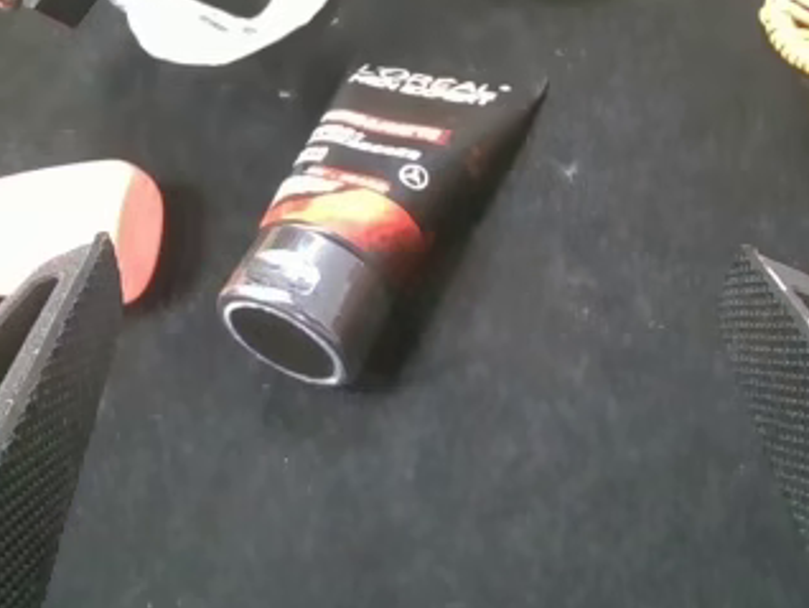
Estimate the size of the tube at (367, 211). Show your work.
True size ≈ 12.1 cm
Edge pixels: (270, 365), (453, 77)
Apparent size = √((453 − 270)² + (365 − 77)²) = 341 px
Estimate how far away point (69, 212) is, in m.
0.297
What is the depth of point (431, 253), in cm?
27.9
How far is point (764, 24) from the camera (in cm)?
27.0
